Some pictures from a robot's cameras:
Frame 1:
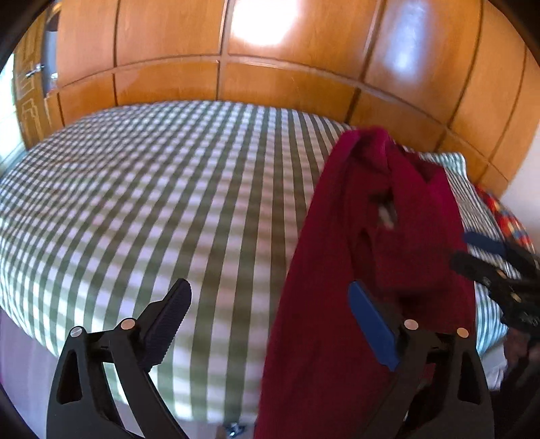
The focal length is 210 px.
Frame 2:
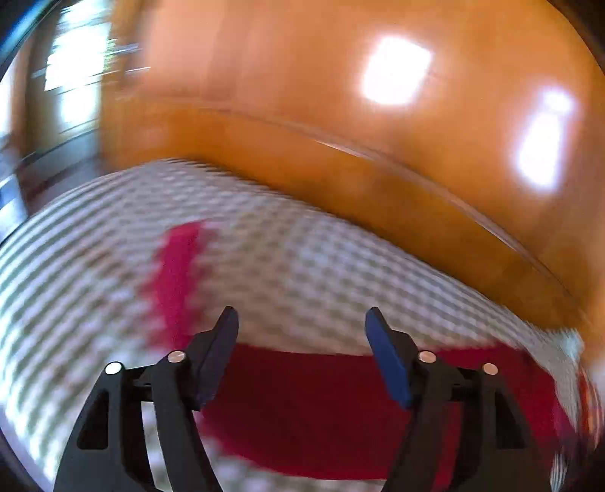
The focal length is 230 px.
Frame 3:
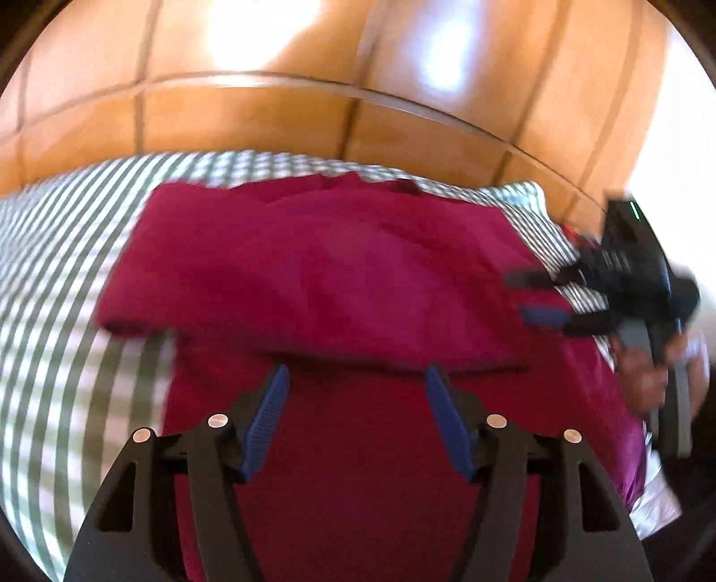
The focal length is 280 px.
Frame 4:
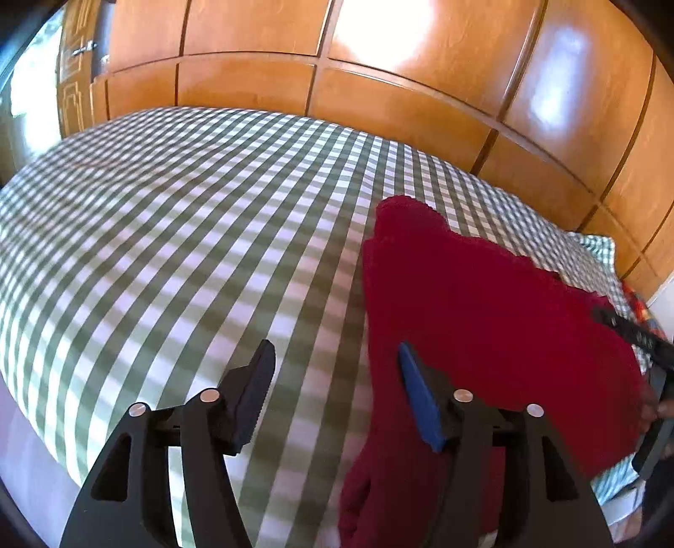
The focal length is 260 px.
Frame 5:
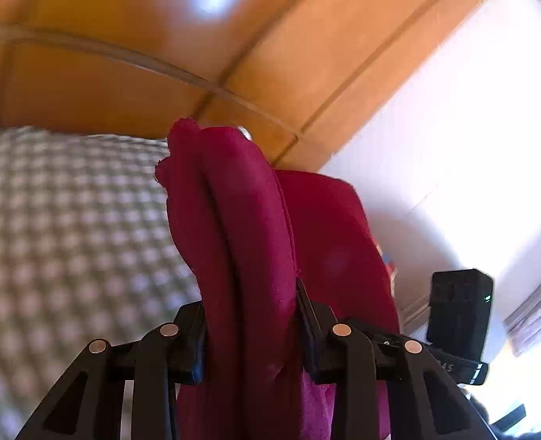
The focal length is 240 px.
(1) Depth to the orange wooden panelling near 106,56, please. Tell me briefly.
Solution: That's 24.1 cm.
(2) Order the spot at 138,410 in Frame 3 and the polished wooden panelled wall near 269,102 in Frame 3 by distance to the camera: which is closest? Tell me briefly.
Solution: I'd say the spot at 138,410 in Frame 3.
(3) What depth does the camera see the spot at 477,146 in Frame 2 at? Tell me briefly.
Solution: Roughly 30.2 cm.
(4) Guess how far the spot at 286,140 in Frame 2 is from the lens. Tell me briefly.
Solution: That's 45.2 cm.
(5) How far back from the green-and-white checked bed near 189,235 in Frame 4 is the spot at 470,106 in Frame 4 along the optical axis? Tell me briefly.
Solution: Just about 21.3 cm.
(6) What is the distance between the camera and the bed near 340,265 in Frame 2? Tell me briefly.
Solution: 34.8 cm.
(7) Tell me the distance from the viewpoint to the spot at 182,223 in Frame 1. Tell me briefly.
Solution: Approximately 21.6 cm.
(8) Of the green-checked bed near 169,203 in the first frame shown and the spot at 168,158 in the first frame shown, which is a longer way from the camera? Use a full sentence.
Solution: The spot at 168,158 in the first frame shown is deeper.
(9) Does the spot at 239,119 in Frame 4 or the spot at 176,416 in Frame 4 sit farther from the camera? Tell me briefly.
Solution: The spot at 239,119 in Frame 4 is deeper.
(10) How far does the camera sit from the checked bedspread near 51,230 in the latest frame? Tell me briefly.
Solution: Estimated at 17.4 cm.
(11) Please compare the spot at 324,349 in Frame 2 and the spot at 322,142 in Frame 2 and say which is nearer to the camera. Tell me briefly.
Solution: Pretty sure it's the spot at 324,349 in Frame 2.
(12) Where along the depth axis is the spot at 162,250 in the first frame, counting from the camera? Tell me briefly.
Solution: 18.9 cm from the camera.
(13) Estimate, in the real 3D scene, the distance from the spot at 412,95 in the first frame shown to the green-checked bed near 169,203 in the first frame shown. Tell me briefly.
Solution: approx 73.7 cm
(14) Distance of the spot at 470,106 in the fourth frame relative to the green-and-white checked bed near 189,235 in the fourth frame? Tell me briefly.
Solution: My estimate is 55.6 cm.
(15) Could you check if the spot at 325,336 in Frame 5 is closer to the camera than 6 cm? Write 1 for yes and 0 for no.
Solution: 0
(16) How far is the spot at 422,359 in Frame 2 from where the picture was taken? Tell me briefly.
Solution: Looks like 6.9 cm.
